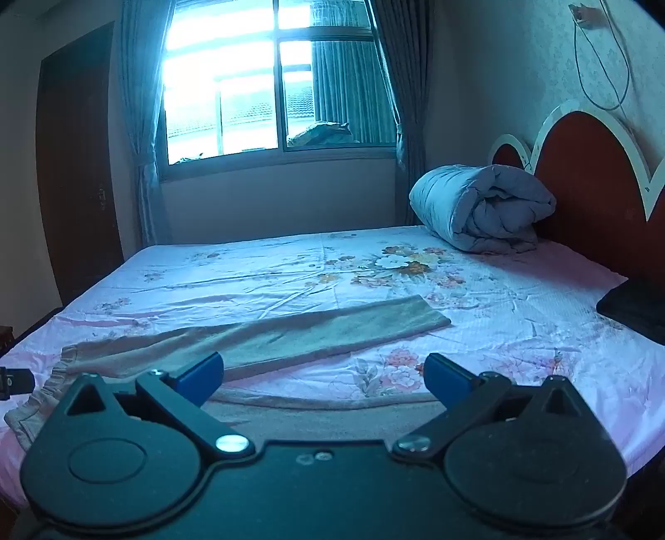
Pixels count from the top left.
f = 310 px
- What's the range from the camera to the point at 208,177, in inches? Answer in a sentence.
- The camera is separated from the point at 208,177 by 72.1 inches.
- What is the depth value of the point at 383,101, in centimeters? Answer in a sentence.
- The point at 383,101 lies at roughly 194.1 centimeters from the camera.
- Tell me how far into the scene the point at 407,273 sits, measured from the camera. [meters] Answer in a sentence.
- Measured from the camera, the point at 407,273 is 0.920 meters away.
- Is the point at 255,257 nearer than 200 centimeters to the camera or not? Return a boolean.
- True
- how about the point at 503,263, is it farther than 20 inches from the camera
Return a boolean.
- True
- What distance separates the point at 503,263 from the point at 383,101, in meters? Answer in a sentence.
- In the real scene, the point at 503,263 and the point at 383,101 are separated by 1.596 meters, point to point.
